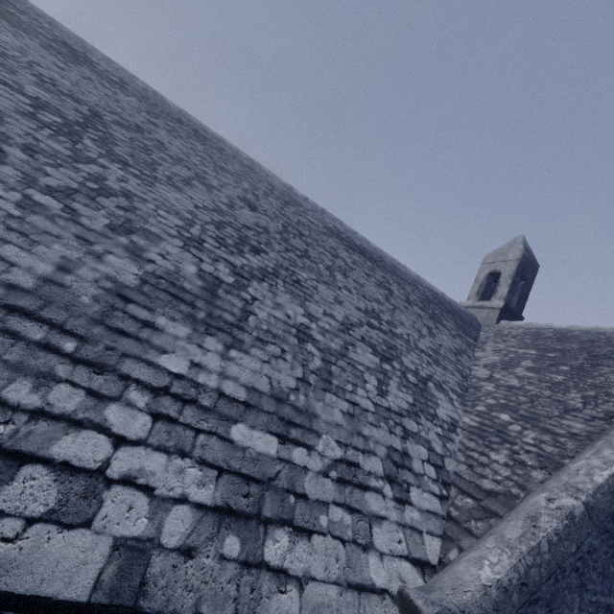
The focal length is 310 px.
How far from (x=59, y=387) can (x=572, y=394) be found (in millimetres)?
7945

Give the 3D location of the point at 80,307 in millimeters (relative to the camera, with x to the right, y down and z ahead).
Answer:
(-2210, 5, 2990)

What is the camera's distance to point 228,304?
423 cm

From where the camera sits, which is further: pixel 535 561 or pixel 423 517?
pixel 423 517

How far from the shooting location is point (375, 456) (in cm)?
402

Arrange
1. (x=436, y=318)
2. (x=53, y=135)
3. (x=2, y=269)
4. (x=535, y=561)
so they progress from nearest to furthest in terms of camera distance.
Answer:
(x=2, y=269), (x=535, y=561), (x=53, y=135), (x=436, y=318)

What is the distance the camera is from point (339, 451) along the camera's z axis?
372 centimetres

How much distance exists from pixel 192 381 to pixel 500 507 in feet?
13.8

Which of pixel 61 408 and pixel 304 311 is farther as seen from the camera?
pixel 304 311

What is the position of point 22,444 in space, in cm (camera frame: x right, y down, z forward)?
(-197, 95, 213)

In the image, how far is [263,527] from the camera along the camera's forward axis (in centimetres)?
268

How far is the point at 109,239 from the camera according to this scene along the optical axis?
12.3 feet

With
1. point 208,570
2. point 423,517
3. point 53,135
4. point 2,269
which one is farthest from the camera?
point 53,135

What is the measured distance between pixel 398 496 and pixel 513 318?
10.4 m

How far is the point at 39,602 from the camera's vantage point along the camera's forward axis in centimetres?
177

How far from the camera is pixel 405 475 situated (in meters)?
4.11

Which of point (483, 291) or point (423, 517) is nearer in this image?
point (423, 517)

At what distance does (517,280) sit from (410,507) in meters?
11.0

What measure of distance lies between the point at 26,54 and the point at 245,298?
20.9ft

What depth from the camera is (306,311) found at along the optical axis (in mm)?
5250

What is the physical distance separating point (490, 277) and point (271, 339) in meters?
11.9

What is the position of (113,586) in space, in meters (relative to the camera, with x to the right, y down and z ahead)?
(-1.22, 1.76, 1.93)

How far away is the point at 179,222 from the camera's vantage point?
4.79 metres
